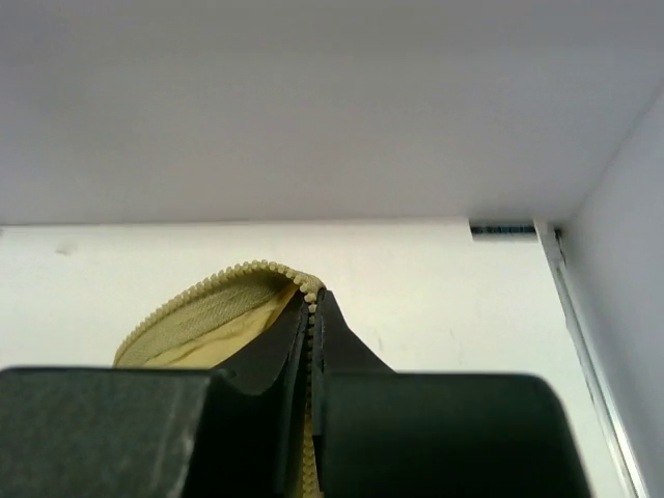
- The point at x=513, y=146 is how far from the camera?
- Approximately 576 mm.
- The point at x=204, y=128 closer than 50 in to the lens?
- yep
